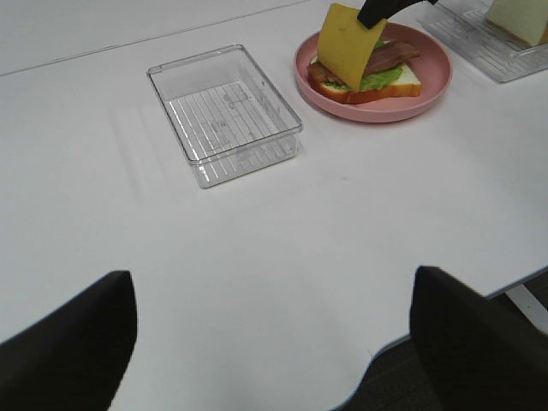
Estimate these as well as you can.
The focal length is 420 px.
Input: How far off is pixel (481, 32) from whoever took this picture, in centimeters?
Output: 57.9 cm.
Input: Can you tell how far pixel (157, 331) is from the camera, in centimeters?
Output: Approximately 36.8 cm.
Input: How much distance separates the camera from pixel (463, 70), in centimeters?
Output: I'd estimate 60.5 cm.
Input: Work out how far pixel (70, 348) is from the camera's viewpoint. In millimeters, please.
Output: Its depth is about 84 mm.
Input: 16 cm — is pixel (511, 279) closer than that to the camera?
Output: No
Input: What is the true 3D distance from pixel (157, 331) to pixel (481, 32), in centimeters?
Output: Close to 55.1 cm.
